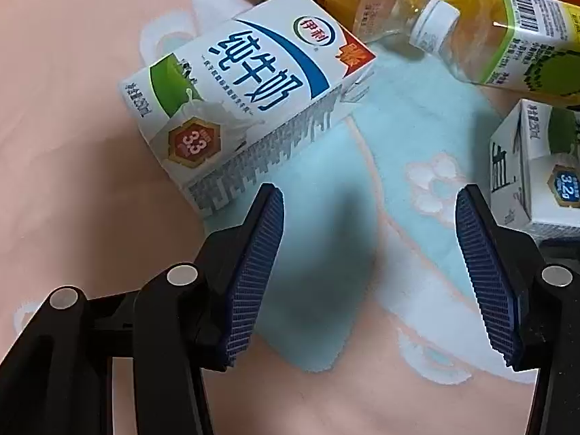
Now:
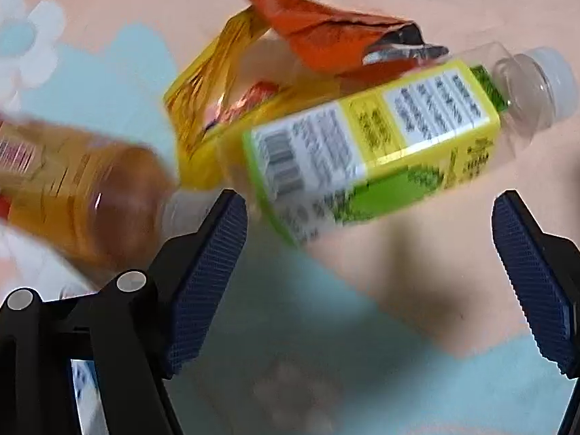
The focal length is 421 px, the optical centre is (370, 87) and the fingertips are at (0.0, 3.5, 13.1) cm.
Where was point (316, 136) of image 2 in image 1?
[547, 10]
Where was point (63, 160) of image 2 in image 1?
out of view
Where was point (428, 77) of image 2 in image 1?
out of view
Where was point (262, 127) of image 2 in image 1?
out of view
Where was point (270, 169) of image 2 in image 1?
[518, 10]
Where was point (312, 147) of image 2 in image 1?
[544, 13]
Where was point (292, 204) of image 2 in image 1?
[523, 38]
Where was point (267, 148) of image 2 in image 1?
[517, 0]
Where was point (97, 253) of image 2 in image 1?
[355, 14]
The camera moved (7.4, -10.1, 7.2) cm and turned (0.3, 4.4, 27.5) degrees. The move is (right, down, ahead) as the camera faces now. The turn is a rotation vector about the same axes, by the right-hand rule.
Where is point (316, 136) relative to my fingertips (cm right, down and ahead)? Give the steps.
Match in image 1: (547, 10)
Lens distortion: too large to triangulate
Depth ≈ 16.1 cm
Right of the camera = (x - centre x) × depth / focal length = (316 - 370) × 16.1 / 421 = -2.1 cm
Down from the camera = (y - centre y) × depth / focal length = (136 - 87) × 16.1 / 421 = 1.9 cm
Offset = (right, down, depth) - fingertips = (-2.1, 1.9, 16.1) - (0.0, 3.5, 13.1) = (-2.1, -1.6, 3.0) cm
Between the fingers? no
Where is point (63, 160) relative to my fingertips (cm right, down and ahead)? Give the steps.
Match in image 1: out of view, so can't triangulate
Depth ≈ 14.9 cm
Right of the camera ≈ -13.7 cm
Down from the camera ≈ 3.3 cm
Offset = (right, down, depth) - fingertips = (-13.7, 3.3, 14.9) - (0.0, 3.5, 13.1) = (-13.7, -0.2, 1.8) cm
Between the fingers? no
